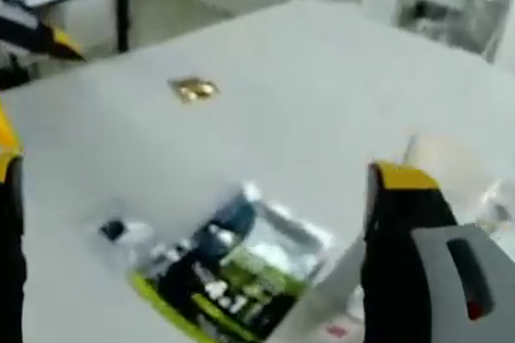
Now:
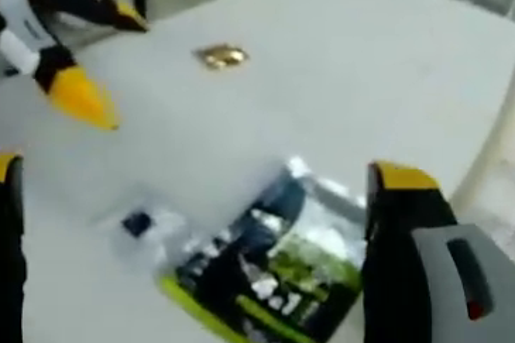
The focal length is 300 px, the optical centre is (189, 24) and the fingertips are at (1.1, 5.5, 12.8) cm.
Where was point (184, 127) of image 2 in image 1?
[157, 150]
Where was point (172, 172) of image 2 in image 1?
[145, 189]
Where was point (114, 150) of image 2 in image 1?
[95, 165]
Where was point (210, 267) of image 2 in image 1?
[171, 270]
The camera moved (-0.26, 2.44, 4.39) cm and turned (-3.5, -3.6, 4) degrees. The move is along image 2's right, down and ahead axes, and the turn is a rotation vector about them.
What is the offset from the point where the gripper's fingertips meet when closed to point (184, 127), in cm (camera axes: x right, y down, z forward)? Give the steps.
Match in image 1: (157, 150)
Lens distortion: small
With the camera's turn undone = (157, 150) rotated by (3.5, 3.6, -4) degrees = (184, 130)
Shift in y = 130 - 127 = 3 px, too small to triangulate
Depth by eye ≈ 29.4 cm
Right of the camera ≈ -0.5 cm
Down from the camera ≈ 10.5 cm
From the fingertips = (right, down, depth) - fingertips = (-0.5, 10.5, 29.4) - (1.1, 5.5, 12.8) = (-1.6, 5.0, 16.6) cm
If I closed now, would that point be between the fingertips? no
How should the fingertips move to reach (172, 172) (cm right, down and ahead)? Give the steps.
Match in image 1: (145, 189)
Lens distortion: too large to triangulate
Depth by eye ≈ 24.0 cm
Right of the camera ≈ -1.5 cm
Down from the camera ≈ 13.0 cm
From the fingertips = (right, down, depth) - fingertips = (-1.5, 13.0, 24.0) - (1.1, 5.5, 12.8) = (-2.6, 7.5, 11.2) cm
If I closed now, would that point be between the fingertips? no
